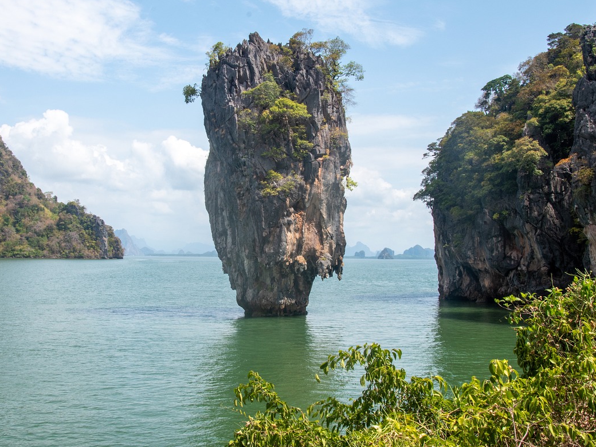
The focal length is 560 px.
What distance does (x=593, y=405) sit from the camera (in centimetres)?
647

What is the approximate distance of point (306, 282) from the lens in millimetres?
34460

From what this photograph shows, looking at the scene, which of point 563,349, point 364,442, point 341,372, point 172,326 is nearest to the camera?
point 364,442

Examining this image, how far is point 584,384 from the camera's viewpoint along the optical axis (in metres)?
6.61

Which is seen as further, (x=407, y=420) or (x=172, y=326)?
(x=172, y=326)

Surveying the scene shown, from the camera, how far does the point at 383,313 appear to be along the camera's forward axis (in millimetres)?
37001

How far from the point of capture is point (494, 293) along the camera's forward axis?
4229cm

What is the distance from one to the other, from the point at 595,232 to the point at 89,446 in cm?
2442

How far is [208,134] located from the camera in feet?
113

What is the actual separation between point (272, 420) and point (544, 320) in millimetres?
4561

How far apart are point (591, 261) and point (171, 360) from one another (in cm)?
2097

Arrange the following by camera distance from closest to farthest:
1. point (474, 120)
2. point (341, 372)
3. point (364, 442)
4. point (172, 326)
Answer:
point (364, 442) → point (341, 372) → point (172, 326) → point (474, 120)

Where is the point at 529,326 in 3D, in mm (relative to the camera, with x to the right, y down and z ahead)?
(3629, 1623, 8984)

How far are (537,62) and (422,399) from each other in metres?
40.8

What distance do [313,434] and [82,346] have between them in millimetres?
19627

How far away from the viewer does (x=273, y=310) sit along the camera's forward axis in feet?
111

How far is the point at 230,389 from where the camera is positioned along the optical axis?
1765 centimetres

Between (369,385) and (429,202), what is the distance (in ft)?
133

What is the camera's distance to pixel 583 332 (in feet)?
27.2

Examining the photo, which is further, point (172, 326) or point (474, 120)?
point (474, 120)

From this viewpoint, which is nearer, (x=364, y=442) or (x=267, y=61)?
(x=364, y=442)

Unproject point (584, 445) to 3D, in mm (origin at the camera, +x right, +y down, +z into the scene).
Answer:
(3247, 2523, 6533)

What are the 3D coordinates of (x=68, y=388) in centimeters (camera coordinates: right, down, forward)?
(-716, 514, 1720)
